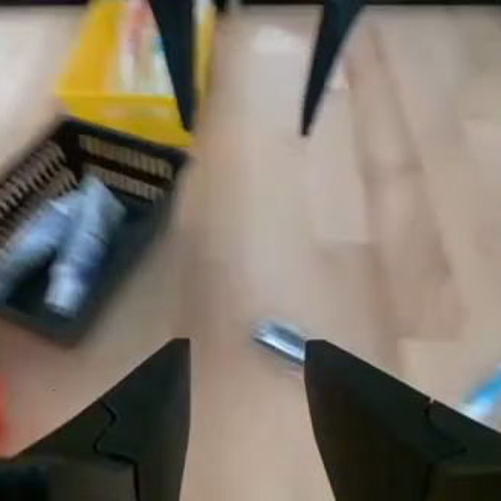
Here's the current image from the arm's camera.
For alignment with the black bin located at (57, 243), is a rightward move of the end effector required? No.
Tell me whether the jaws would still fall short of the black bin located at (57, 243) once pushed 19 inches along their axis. No.
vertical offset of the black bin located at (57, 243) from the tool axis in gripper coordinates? Down by 1.4 inches.
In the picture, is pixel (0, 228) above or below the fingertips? Above.
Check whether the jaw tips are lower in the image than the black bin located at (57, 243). Yes.
